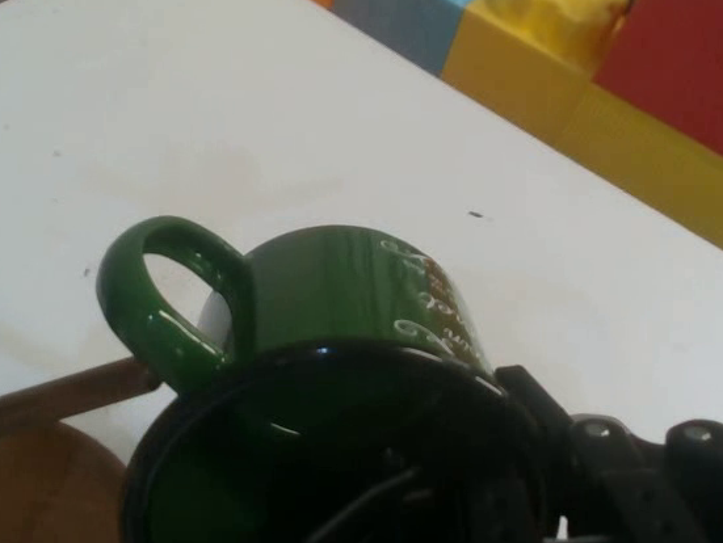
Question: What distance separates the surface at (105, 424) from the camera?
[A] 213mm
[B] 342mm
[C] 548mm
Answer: B

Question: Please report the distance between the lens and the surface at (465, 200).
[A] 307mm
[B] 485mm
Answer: B

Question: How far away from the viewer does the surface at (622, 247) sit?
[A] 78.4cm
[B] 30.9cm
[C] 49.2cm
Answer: C

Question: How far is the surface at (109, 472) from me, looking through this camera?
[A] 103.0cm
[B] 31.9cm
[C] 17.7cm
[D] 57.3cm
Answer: B

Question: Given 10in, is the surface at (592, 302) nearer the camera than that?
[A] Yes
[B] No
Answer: B

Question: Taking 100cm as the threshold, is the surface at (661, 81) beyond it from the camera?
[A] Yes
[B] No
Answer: B

